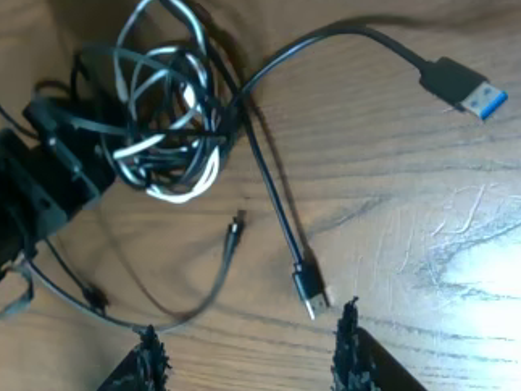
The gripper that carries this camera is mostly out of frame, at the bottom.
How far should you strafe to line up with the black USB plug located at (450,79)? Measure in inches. Right: 4.0 in
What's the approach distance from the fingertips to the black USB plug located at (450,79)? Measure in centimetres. 17.1 cm
